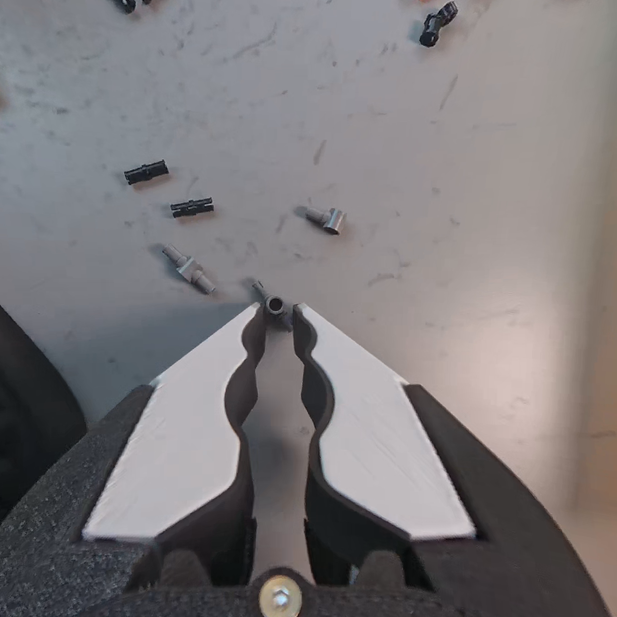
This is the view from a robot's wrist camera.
The actual distance between the spot at pixel <94, 378> and the small dark grey pin seen at <275, 304> is close to 3.0 inches.
Relative to the spot at pixel <59, 546>, the small dark grey pin seen at <275, 304> is further back by 3.9 inches.
Checking the spot at pixel <349, 364> against the spot at pixel <90, 335>, the one with less depth is the spot at pixel <349, 364>.
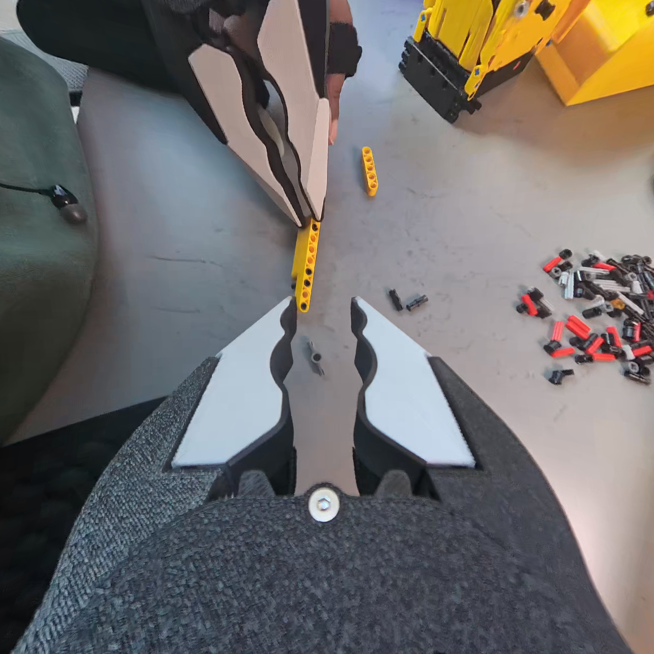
The actual distance between the grey table seen at <460, 219> and the small grey pin seen at <314, 357> is close to 6.4 inches.
Relative to the small grey pin seen at <314, 357>, the grey table seen at <460, 219> is further back by 1.4 inches.
Checking the spot at pixel <370, 435> against the spot at pixel <61, 393>, the one with less depth is the spot at pixel <370, 435>.
